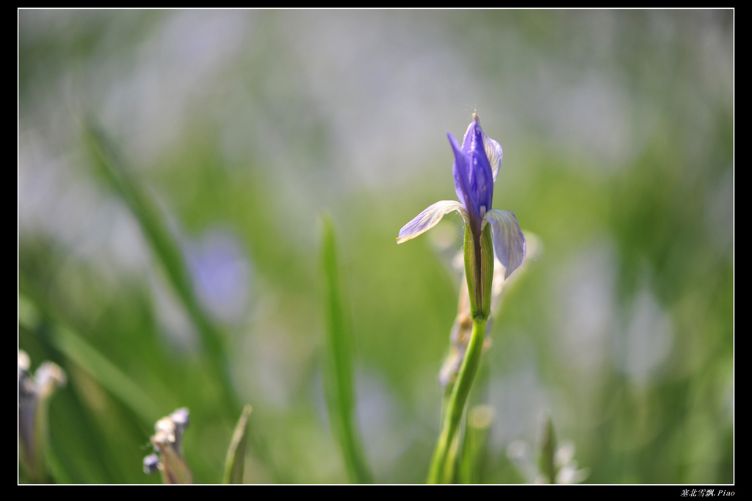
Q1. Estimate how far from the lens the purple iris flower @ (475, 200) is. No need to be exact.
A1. About 20 centimeters

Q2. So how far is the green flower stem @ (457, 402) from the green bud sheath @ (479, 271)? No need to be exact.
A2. About 5 centimeters

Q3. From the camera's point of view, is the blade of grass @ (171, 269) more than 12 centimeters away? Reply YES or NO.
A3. YES

